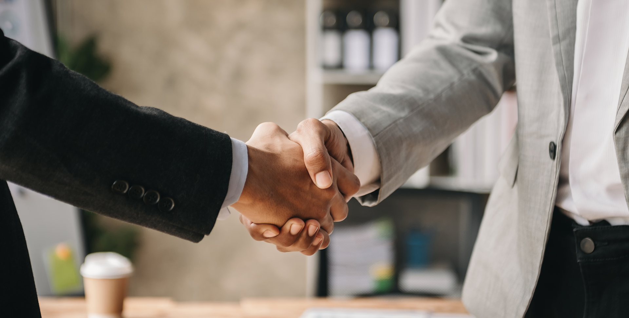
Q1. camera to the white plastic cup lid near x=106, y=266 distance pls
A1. 105.2 centimeters

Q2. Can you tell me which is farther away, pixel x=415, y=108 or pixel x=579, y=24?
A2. pixel x=415, y=108

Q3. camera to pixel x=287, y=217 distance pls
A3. 97.9 centimeters

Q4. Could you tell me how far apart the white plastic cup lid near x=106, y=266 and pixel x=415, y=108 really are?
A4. 59.6 centimeters

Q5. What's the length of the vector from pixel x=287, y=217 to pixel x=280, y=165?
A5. 8.6 centimeters

